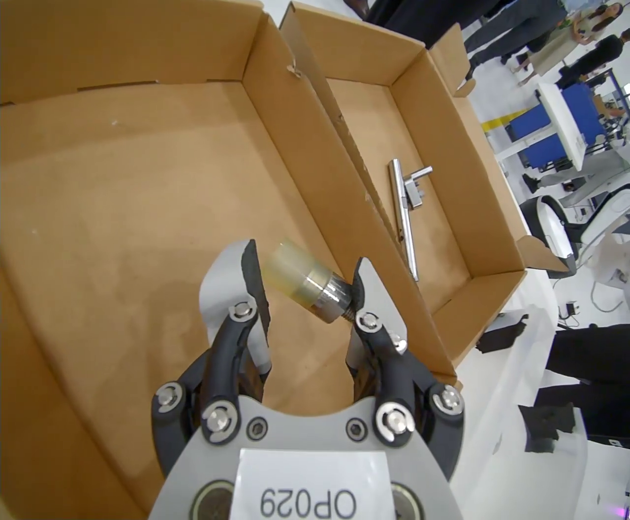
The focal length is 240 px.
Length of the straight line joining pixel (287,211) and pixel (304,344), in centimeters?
About 11.4 centimeters apart.
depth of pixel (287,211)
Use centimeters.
Depth: 20.9 centimeters.
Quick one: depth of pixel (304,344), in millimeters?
Depth: 191 millimeters.
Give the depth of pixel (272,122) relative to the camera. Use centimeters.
Around 21.0 centimeters.
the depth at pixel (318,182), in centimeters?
It's 20.2 centimeters away.
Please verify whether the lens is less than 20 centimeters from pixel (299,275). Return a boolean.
True
